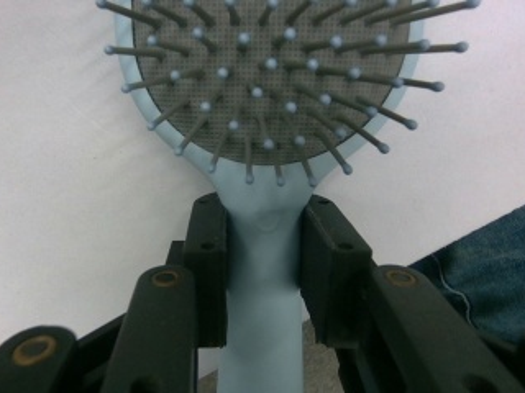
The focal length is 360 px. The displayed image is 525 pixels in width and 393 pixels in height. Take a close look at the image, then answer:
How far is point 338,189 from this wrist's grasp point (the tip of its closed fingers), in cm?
2.6

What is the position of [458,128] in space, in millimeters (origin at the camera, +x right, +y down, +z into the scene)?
(59, -20, 112)

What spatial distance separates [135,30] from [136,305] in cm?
5.8

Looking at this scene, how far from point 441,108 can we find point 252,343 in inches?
3.42

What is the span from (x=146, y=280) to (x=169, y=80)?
4.3 centimetres

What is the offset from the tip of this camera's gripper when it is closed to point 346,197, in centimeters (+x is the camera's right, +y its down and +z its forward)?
(2.7, -0.7, 0.1)

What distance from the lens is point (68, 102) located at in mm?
98

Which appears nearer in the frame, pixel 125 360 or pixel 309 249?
pixel 125 360

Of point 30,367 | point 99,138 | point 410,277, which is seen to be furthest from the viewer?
point 99,138

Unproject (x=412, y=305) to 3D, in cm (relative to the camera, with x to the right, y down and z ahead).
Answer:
(2.7, 1.9, 6.6)

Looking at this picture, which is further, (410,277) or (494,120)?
(494,120)

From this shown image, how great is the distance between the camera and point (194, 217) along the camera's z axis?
3.37 inches

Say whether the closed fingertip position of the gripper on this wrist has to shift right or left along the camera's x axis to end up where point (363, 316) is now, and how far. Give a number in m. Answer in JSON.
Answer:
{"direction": "right", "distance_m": 0.021}

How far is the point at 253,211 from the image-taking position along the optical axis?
8.7cm

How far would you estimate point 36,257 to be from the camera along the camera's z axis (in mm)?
110

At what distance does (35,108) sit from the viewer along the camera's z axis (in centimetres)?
9.7

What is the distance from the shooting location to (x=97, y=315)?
0.385 ft

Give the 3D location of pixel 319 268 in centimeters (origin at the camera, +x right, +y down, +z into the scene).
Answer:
(1.3, 1.6, 8.1)

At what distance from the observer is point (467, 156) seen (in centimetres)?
11.5

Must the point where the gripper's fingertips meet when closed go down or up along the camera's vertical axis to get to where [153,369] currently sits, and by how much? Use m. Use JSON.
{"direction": "down", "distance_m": 0.017}

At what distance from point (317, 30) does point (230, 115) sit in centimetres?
2.6

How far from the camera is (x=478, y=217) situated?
0.395 ft

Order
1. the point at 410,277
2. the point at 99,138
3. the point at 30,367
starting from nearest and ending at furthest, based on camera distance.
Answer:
the point at 30,367 → the point at 410,277 → the point at 99,138

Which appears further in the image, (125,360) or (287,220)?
(287,220)

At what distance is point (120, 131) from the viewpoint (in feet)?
0.332

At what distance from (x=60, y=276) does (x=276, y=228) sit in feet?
0.252

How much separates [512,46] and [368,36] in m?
0.057
